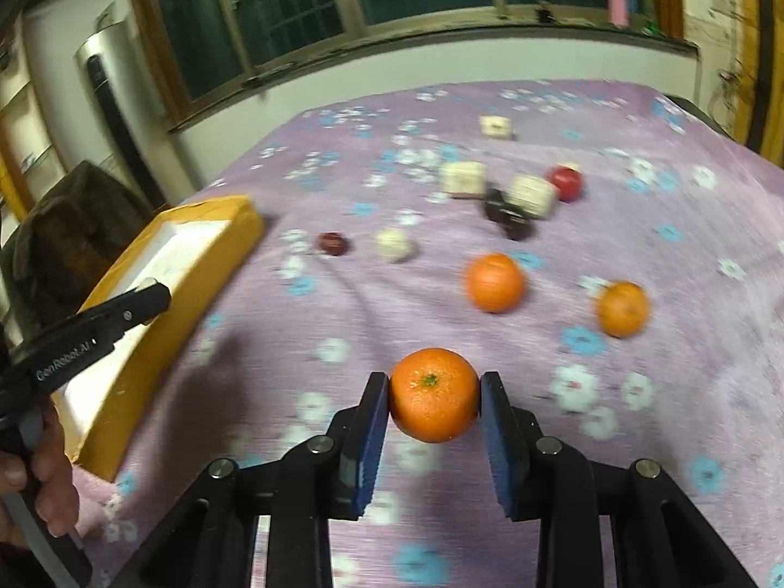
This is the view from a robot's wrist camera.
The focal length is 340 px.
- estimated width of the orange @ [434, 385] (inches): 1
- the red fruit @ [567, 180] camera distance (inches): 9
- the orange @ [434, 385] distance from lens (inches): 4
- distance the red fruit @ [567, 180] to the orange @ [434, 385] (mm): 206
